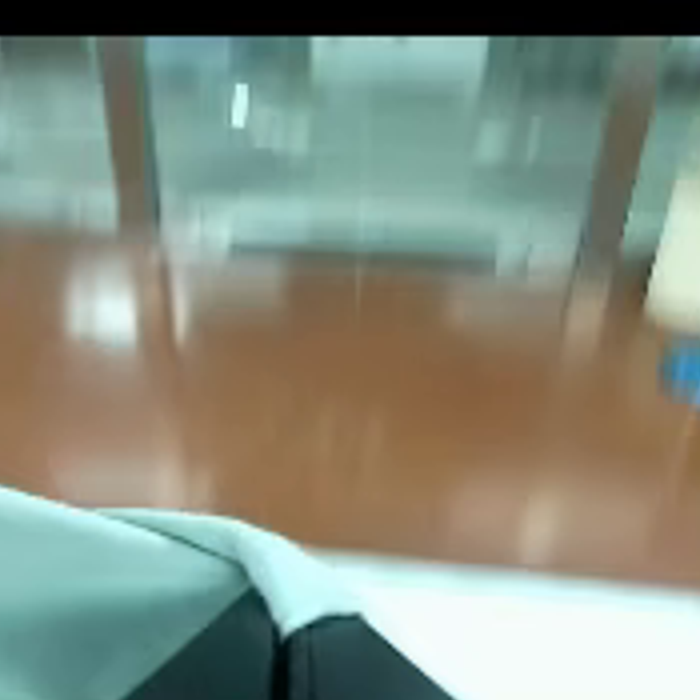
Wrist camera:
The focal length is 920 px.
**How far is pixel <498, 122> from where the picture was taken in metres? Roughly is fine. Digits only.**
1.5

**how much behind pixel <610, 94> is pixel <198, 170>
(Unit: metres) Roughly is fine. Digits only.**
0.2

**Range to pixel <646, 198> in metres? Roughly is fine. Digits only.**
1.5

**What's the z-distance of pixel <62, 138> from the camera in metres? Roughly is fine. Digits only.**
1.6

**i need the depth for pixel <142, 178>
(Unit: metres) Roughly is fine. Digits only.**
1.6

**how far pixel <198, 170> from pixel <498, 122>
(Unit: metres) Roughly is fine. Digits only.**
0.5

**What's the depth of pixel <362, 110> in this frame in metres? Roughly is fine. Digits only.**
1.5

